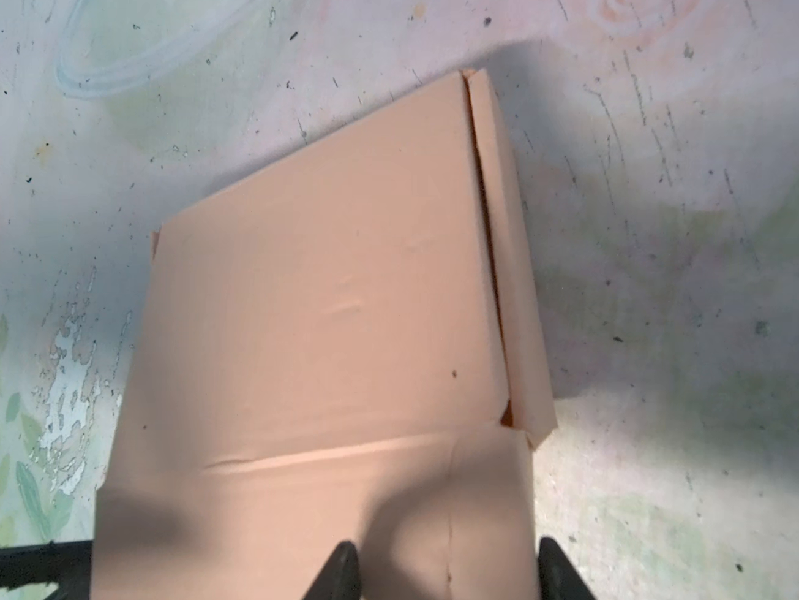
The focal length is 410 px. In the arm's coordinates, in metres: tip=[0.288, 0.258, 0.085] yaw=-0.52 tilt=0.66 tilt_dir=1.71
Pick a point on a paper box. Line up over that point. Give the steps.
Paper box: at (338, 395)
Going straight down, the gripper lands at: (436, 562)
Gap right in the picture ~ -0.030 m
Gap up in the picture ~ 0.034 m
Picture right, in the arm's axes = (cos(yaw), sin(yaw)) = (cos(-0.52), sin(-0.52)) = (0.868, -0.497)
Picture up, in the arm's axes = (-sin(yaw), cos(yaw)) = (0.497, 0.868)
Move = gap right * picture right + gap up * picture up = -0.030 * (0.868, -0.497) + 0.034 * (0.497, 0.868) = (-0.009, 0.044) m
Goal = tip + move = (0.288, 0.258) + (-0.009, 0.044) = (0.279, 0.302) m
Distance to move = sqrt((-0.009)**2 + 0.044**2) = 0.045 m
Lined up before the move (within 0.02 m)? 0.045 >= 0.02, so no
